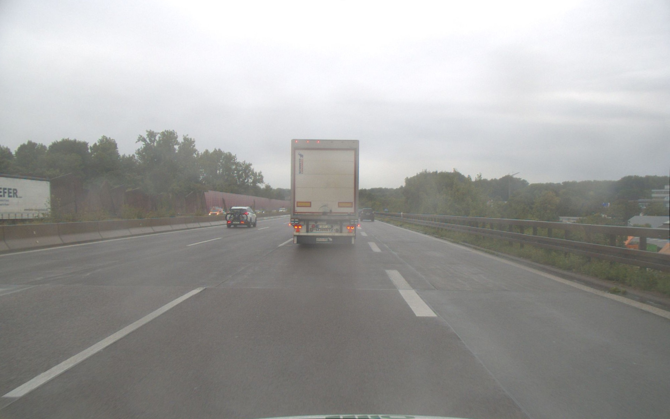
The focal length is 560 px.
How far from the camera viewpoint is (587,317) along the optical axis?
7.95 meters

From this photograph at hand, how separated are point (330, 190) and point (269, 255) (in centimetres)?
370

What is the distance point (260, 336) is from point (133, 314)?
2.24 m

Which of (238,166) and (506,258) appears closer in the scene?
(506,258)

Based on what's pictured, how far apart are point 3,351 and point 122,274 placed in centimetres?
680

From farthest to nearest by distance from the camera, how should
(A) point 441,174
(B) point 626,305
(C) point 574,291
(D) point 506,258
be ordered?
(A) point 441,174
(D) point 506,258
(C) point 574,291
(B) point 626,305

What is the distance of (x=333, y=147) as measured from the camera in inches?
807

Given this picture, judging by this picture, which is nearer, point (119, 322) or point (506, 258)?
point (119, 322)

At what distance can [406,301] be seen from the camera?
933 cm

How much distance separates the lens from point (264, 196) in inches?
800

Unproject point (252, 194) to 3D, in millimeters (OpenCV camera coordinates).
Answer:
(-3167, -388, 20280)

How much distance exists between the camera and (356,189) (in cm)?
2049

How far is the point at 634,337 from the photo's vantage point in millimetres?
6860

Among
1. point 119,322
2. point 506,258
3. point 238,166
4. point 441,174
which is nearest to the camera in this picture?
point 119,322

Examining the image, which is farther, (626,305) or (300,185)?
(300,185)

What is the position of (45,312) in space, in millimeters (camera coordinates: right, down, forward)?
(-4288, 1470, 8197)

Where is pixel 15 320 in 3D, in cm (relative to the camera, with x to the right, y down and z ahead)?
(-437, 146, 757)

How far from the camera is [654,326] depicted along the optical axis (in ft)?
24.8

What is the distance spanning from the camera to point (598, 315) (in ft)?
27.1

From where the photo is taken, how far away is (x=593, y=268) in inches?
517

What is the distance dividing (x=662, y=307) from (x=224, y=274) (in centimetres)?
859

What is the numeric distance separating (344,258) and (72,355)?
1166 cm

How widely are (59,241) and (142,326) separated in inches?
643
